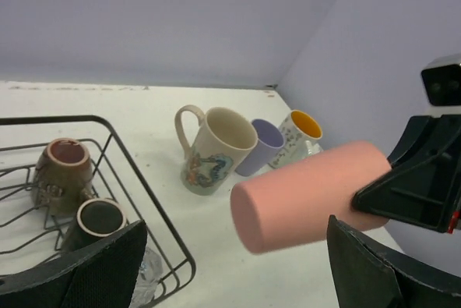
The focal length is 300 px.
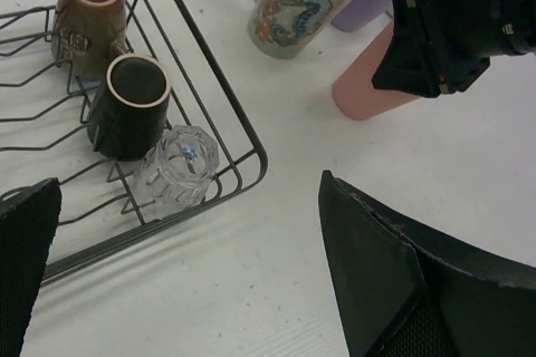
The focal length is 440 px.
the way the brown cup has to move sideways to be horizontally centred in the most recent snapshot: right.
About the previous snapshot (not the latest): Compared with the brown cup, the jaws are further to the right in the image.
